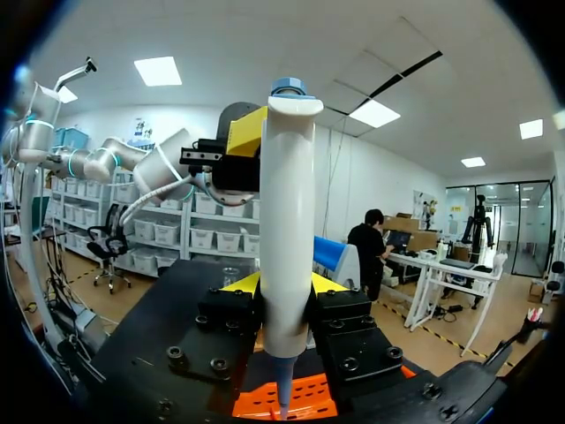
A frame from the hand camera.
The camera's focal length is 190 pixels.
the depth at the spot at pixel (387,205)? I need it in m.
3.43 metres
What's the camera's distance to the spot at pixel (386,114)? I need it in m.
2.17 metres
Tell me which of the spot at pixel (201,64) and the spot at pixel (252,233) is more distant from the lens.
The spot at pixel (252,233)
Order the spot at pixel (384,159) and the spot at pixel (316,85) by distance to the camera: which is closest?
The spot at pixel (316,85)
